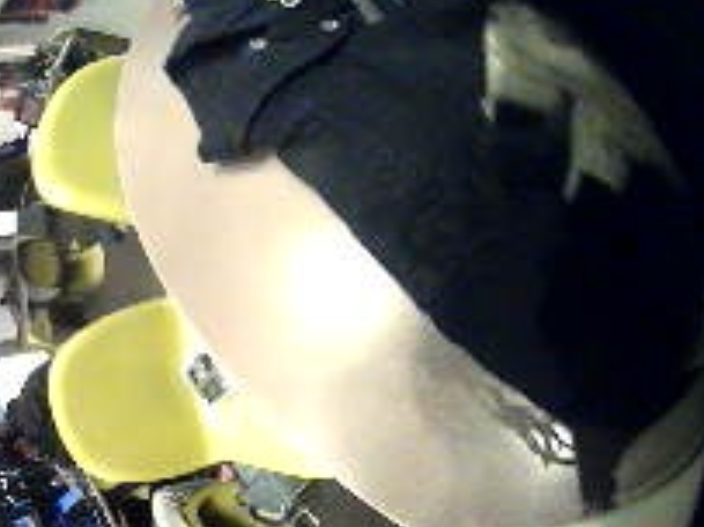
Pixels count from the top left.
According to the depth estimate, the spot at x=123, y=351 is 439 millimeters from the camera.
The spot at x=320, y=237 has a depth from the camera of 125 millimeters.
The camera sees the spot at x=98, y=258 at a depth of 1746 millimeters.
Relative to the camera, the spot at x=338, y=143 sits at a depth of 113 millimeters.
